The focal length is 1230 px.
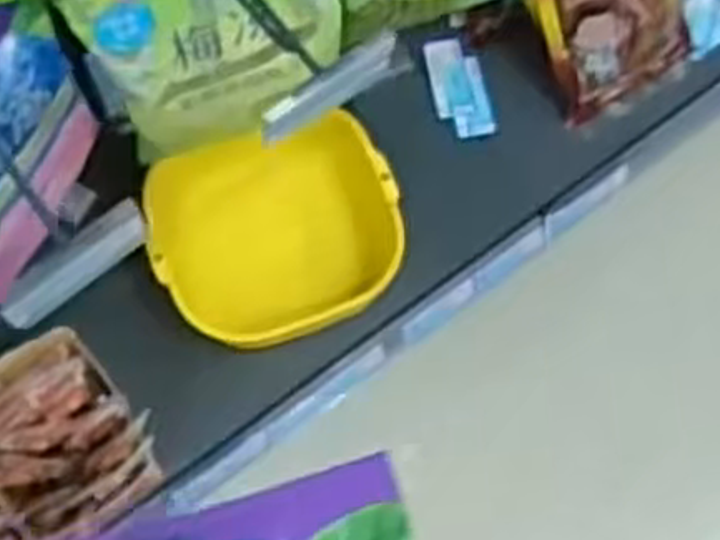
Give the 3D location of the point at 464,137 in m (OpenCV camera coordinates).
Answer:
(0.102, -0.130, 1.196)

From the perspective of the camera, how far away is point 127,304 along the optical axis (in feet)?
3.677

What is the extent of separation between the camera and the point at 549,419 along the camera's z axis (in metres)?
1.552

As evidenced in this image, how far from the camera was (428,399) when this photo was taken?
1596 mm

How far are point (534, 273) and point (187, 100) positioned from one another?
82.7 cm

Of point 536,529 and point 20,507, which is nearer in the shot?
point 20,507

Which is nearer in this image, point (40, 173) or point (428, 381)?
point (40, 173)

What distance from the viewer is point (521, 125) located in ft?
3.900

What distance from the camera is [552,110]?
1.189 m

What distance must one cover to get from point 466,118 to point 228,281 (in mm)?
281

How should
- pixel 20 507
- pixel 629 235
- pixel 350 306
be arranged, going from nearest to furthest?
pixel 20 507, pixel 350 306, pixel 629 235

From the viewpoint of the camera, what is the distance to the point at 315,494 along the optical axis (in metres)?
0.367

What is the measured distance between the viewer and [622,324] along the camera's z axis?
151.2 cm

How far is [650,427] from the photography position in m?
1.529

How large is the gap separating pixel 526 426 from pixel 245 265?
0.566m

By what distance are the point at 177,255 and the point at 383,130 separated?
24.4 centimetres

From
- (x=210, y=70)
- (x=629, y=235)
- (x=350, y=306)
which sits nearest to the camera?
(x=210, y=70)

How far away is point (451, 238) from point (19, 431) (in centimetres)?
44.2

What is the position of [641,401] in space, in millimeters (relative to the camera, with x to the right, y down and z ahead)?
(349, 163, 1534)

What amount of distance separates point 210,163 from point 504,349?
22.39 inches

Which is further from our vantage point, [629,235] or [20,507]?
[629,235]

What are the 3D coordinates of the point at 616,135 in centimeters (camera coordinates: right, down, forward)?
(25.3, -13.3, 121.0)

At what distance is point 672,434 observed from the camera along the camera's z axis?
1526mm
